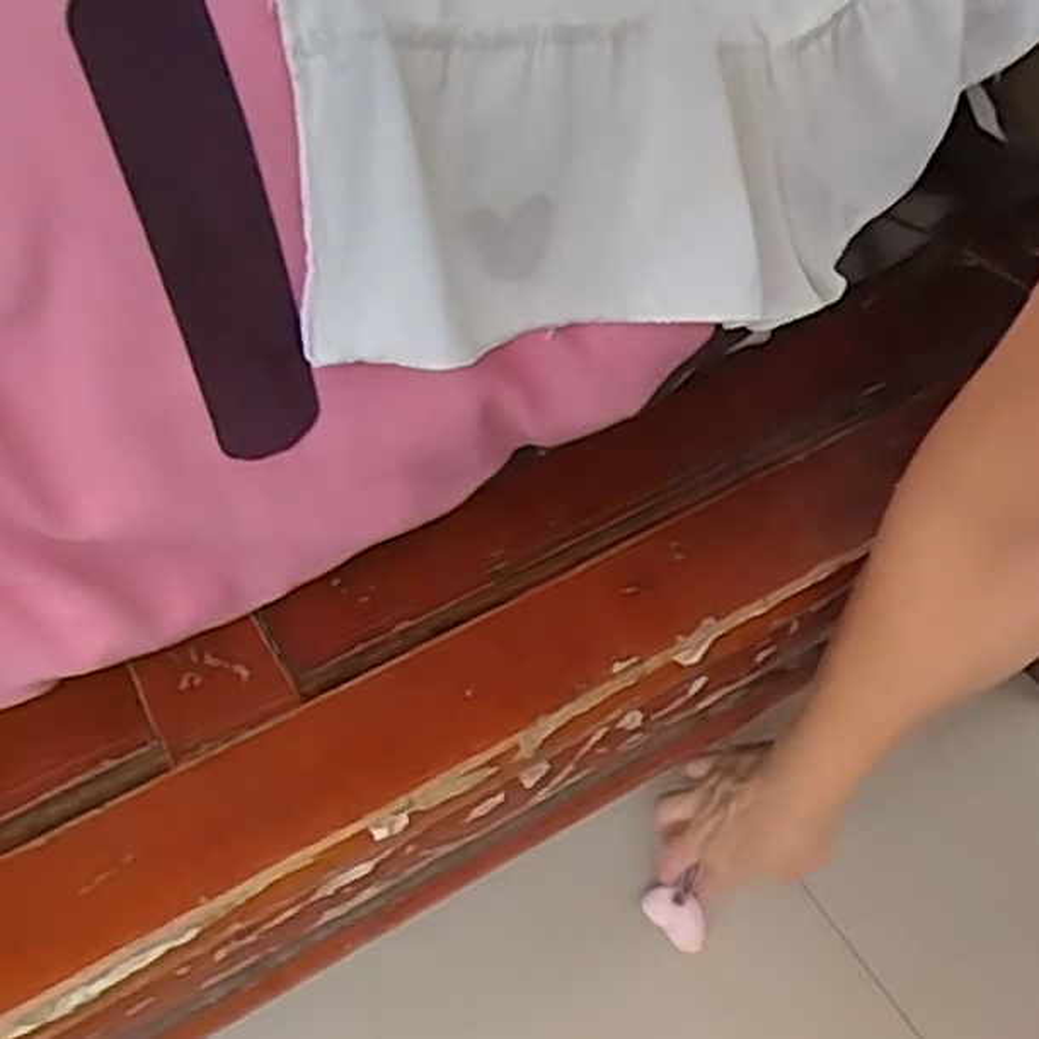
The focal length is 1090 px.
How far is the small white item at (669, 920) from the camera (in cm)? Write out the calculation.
Edge pixels: (647, 891), (701, 949)
Real span ≈ 4.8 cm
Span in pixels = √((701 - 647)² + (949 - 891)²) = 79 px
Distance from the camera = focal length × real span / span in pixels = 1090 × 4.8 / 79 = 66.2 cm
